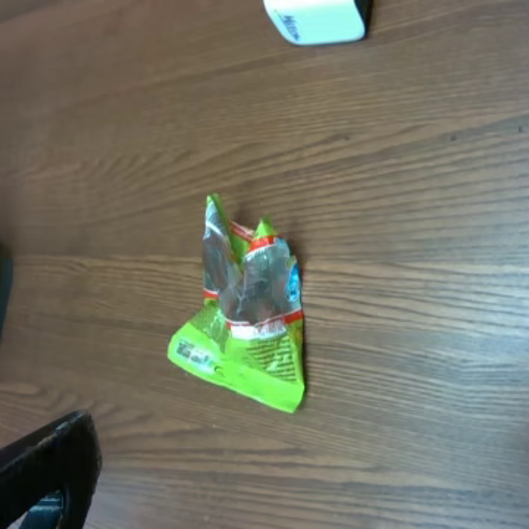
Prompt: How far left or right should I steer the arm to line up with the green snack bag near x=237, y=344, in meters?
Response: 0.078 metres left

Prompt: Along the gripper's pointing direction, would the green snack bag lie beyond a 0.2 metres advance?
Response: yes

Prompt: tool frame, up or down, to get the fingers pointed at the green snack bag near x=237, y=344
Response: down

